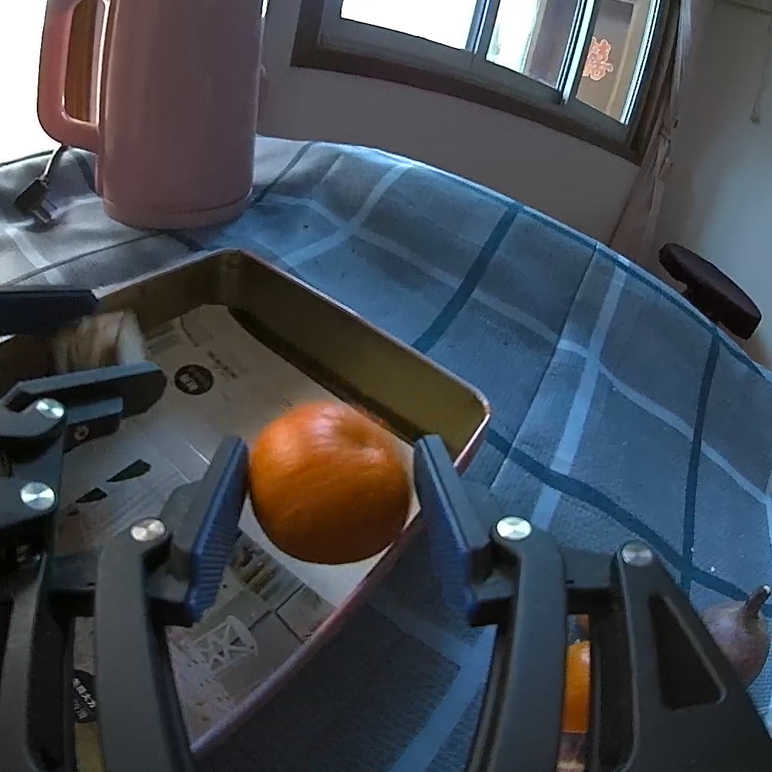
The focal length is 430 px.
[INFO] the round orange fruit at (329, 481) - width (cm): 4
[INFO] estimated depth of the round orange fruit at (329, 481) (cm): 10
